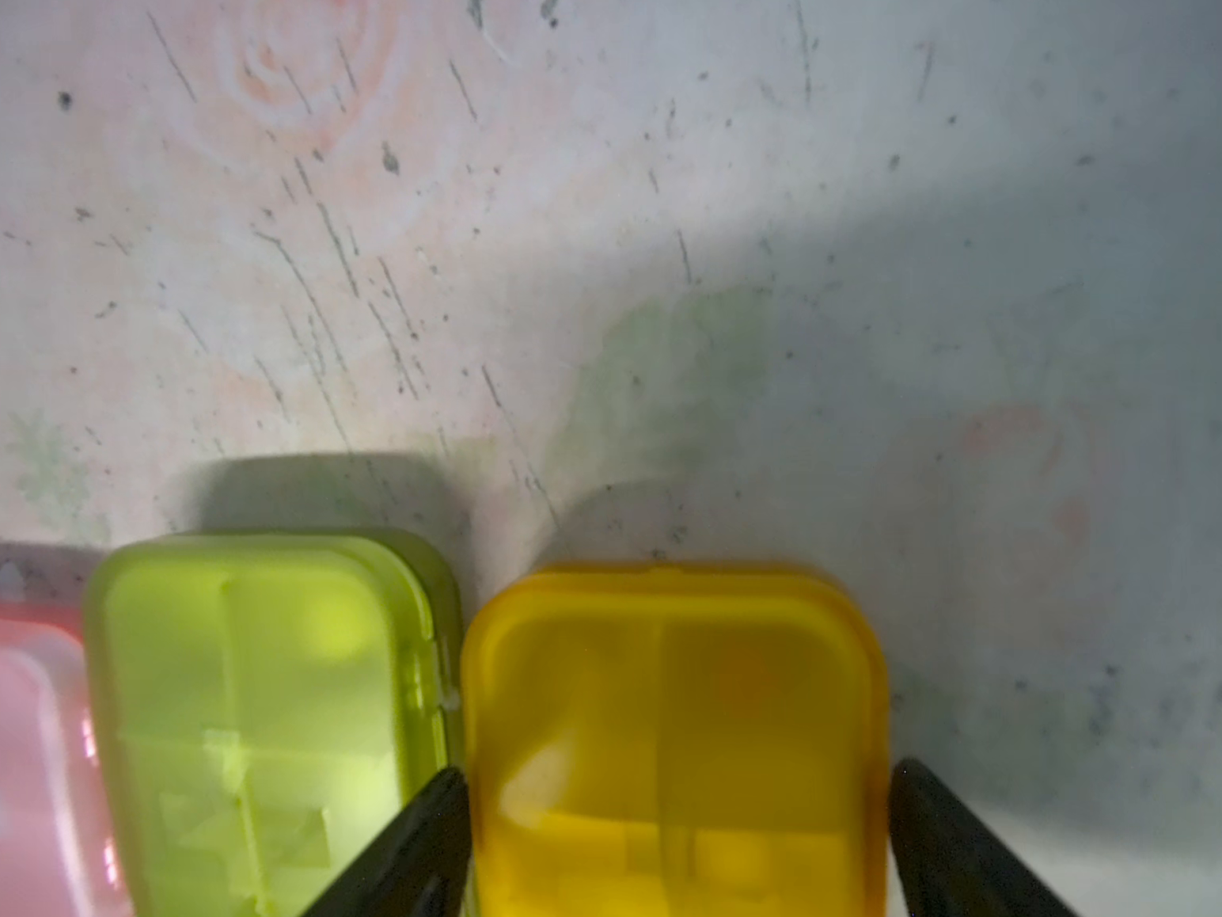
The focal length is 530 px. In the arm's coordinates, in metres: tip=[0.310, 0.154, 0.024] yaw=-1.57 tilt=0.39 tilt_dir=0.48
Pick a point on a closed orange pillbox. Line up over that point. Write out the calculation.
Closed orange pillbox: pixel (673, 732)
Where the gripper would land: (668, 785)
Gap right in the image ≈ 0.002 m
Gap up in the image ≈ 0.015 m
Image right, in the arm's axes = (cos(yaw), sin(yaw)) = (cos(-1.57), sin(-1.57)) = (0.001, -1.000)
Image up, in the arm's axes = (-sin(yaw), cos(yaw)) = (1.000, 0.001)
Move = gap right * image right + gap up * image up = 0.002 * (0.001, -1.000) + 0.015 * (1.000, 0.001) = (0.015, -0.002) m
Goal = tip + move = (0.310, 0.154) + (0.015, -0.002) = (0.325, 0.152) m
Length of the move = sqrt(0.015^2 + (-0.002)^2) = 0.015 m
Lined up before moving (within 0.02 m)? 0.015 < 0.02, so yes
